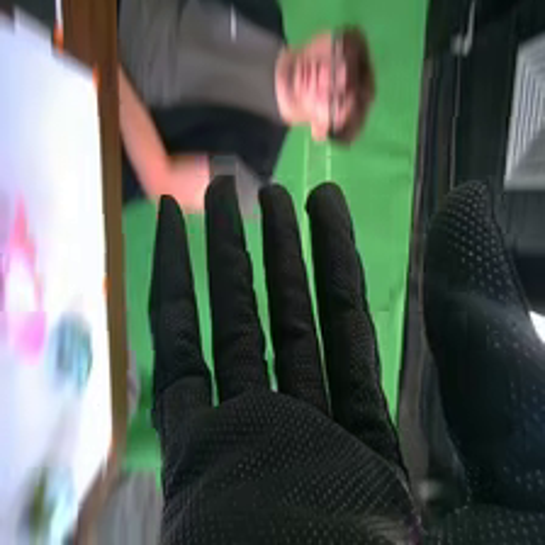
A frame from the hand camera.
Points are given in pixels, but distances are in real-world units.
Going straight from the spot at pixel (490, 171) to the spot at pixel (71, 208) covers 264.7 centimetres.
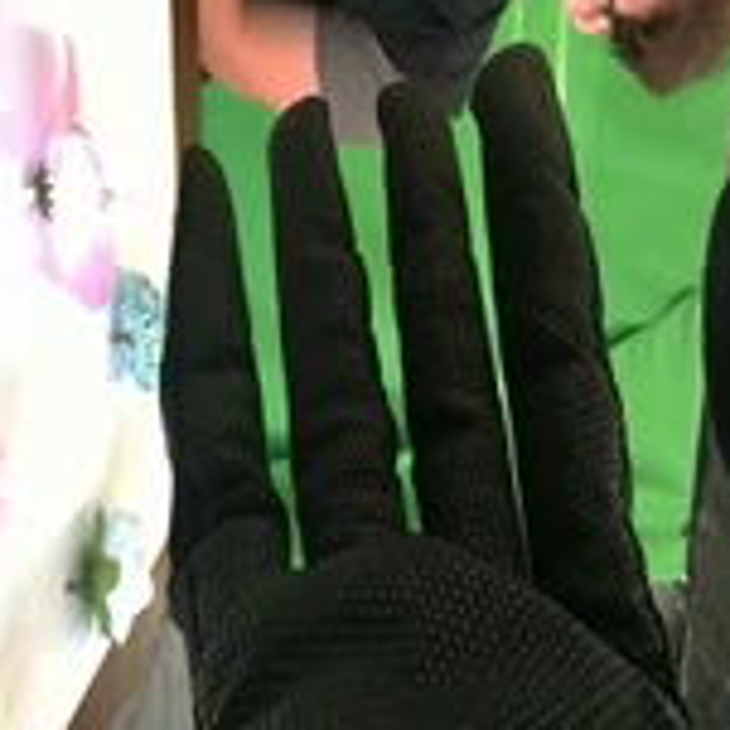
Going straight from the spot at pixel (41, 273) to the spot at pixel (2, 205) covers 3.1 centimetres.
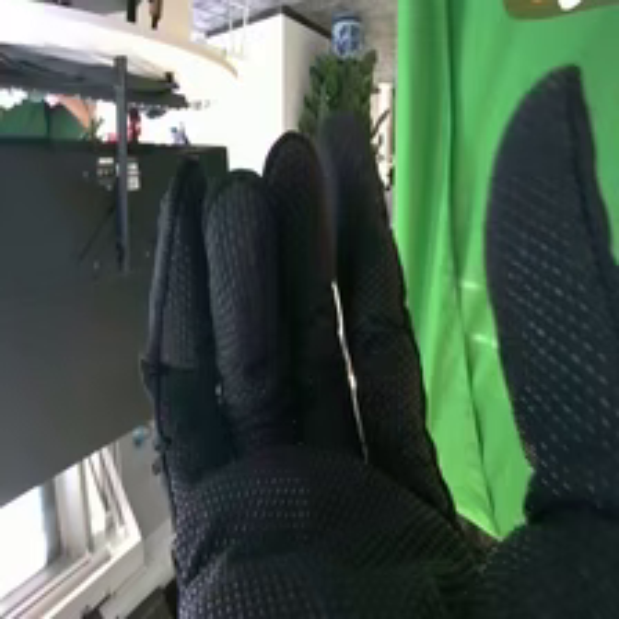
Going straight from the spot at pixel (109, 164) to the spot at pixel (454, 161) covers 127.9 centimetres.
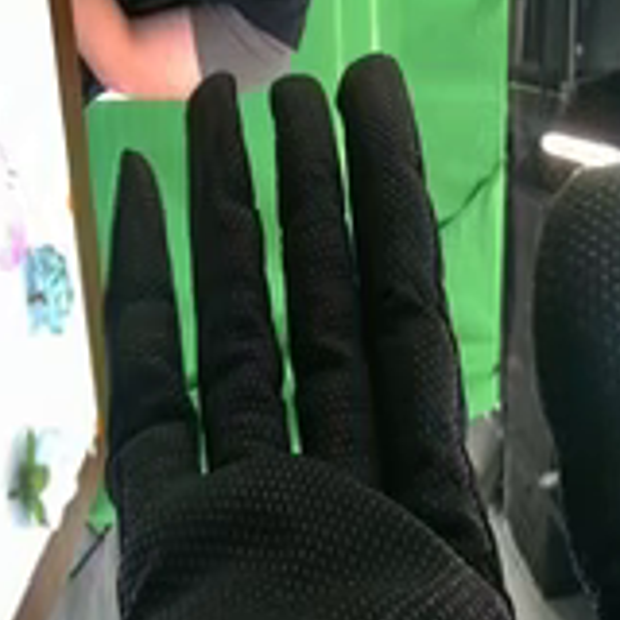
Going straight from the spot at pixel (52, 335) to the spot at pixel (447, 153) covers 133.7 centimetres.
